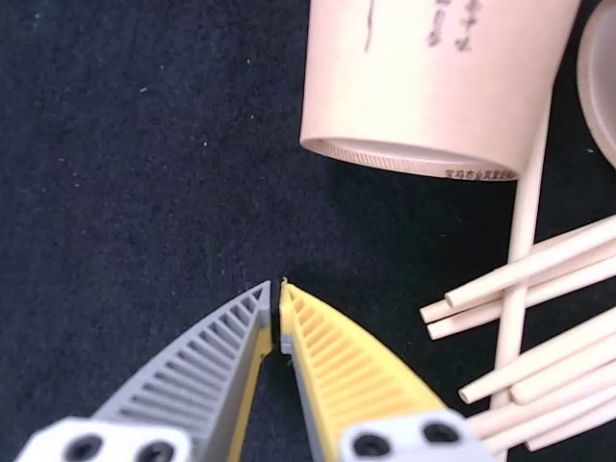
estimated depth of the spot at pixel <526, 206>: 143 mm
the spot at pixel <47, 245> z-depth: 169 mm
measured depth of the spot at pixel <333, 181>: 162 mm
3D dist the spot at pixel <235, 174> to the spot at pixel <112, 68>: 65 mm
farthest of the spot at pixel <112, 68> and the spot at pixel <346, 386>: the spot at pixel <112, 68>
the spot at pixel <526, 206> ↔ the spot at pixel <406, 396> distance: 83 mm
